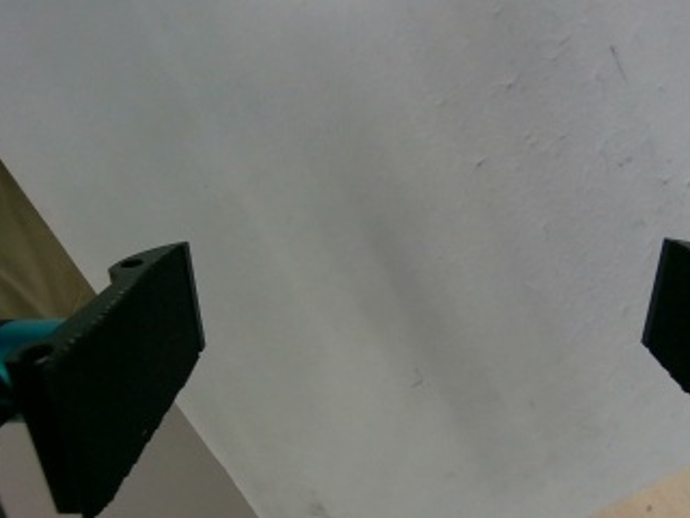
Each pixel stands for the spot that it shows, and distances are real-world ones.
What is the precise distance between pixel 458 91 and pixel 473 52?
0.053ft

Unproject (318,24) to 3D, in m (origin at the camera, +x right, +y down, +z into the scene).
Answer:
(-0.010, -0.093, 0.186)

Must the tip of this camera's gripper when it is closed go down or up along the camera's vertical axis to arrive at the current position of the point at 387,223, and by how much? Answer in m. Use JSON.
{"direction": "up", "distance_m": 0.021}

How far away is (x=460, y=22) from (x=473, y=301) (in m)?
0.114

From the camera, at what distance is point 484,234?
0.196 meters

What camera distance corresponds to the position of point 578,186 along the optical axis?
7.50 inches

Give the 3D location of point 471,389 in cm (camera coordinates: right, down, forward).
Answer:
(5.7, 5.9, 20.8)

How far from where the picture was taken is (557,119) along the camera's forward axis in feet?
0.612

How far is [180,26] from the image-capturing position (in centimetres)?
18.9

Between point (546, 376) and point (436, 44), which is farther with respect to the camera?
point (546, 376)

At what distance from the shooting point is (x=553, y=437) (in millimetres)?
209

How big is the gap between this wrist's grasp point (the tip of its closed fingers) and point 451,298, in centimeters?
9.5

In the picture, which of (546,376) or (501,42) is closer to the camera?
(501,42)

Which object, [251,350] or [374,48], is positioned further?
[251,350]

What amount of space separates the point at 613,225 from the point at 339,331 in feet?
0.413

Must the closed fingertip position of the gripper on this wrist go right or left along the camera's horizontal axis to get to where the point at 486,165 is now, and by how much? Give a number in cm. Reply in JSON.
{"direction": "right", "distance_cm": 4.3}

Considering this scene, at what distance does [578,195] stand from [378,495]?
0.533ft

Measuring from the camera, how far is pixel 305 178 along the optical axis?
19.6cm

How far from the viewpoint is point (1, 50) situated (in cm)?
19.4

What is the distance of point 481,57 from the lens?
0.605 feet

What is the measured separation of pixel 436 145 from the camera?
191 millimetres

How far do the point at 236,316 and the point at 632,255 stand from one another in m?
0.174

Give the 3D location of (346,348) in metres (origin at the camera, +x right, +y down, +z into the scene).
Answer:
(0.001, 0.039, 0.207)

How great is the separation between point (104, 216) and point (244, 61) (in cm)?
8.7

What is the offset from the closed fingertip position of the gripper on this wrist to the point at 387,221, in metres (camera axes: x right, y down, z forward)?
(0.002, -0.022, 0.085)
